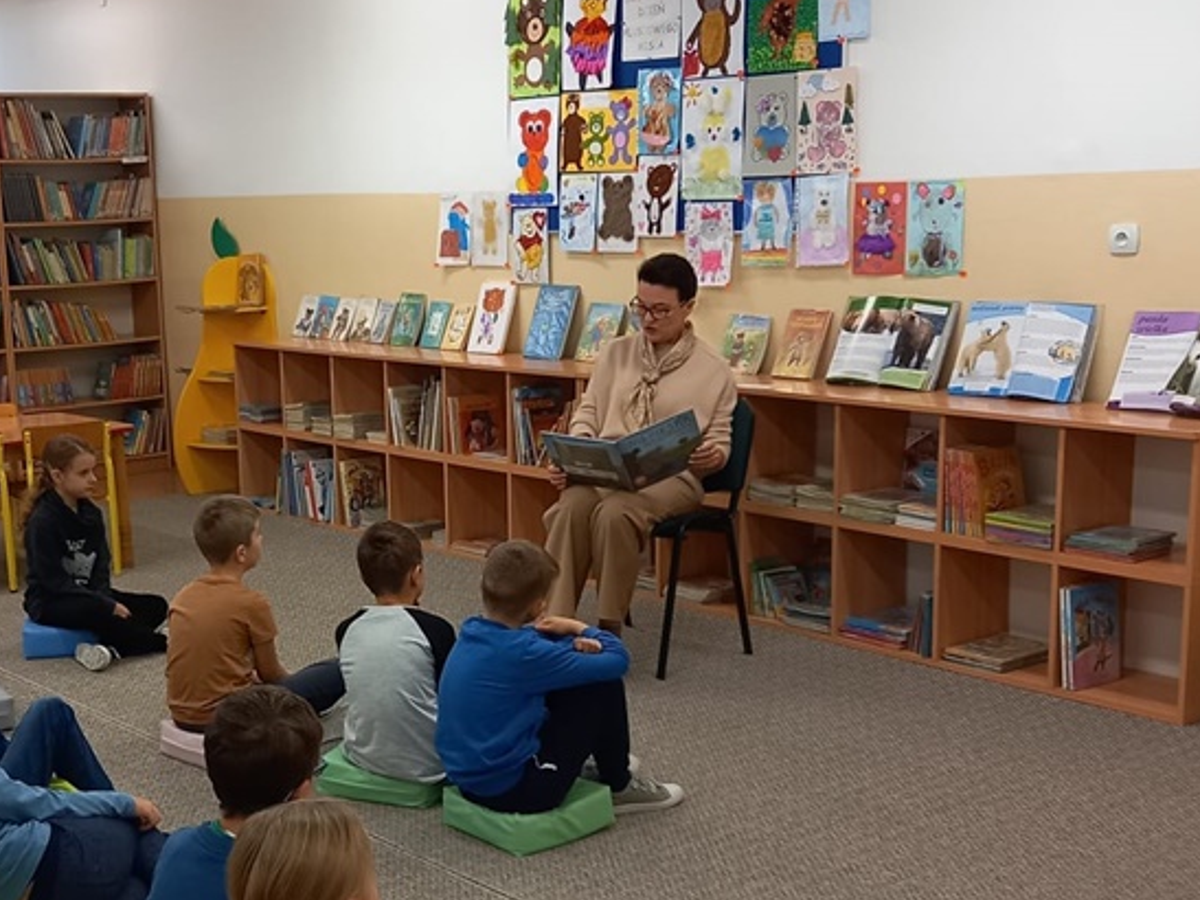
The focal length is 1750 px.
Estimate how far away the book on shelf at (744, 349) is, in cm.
655.5
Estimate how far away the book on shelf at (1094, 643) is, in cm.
538.7
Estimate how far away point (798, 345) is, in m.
6.324
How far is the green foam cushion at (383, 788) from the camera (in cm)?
457.4
